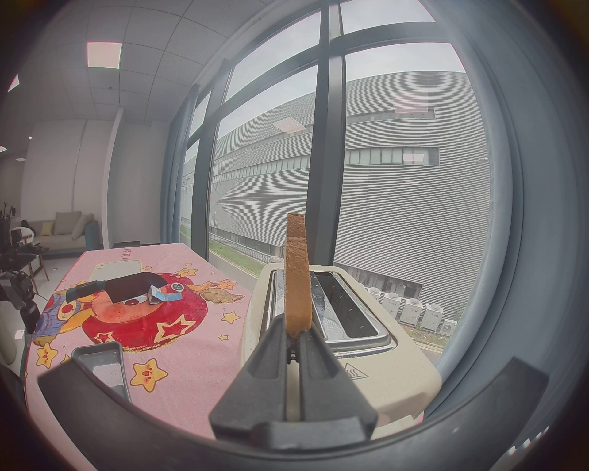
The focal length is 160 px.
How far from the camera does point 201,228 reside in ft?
4.98

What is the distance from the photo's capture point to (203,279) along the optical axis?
48.2cm

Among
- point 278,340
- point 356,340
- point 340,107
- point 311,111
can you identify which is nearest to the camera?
point 278,340

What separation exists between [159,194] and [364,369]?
4.02m

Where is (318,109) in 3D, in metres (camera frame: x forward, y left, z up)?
(0.569, -0.104, 0.534)

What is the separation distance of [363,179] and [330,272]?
45.7 centimetres

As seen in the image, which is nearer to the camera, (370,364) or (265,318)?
(370,364)

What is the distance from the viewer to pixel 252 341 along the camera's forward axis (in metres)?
0.09

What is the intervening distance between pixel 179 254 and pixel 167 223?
1.71 m

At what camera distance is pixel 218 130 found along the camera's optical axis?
1.44 metres

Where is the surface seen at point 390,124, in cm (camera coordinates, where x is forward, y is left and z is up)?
(45.7, -35.6, 40.9)

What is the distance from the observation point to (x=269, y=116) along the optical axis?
86.4cm

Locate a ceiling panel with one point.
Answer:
(104,53)

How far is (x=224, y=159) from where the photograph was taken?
125.9cm

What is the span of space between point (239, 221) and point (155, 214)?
3.07 metres

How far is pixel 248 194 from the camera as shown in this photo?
39.56 inches

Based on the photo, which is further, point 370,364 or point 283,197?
point 283,197

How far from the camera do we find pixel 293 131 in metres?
0.74
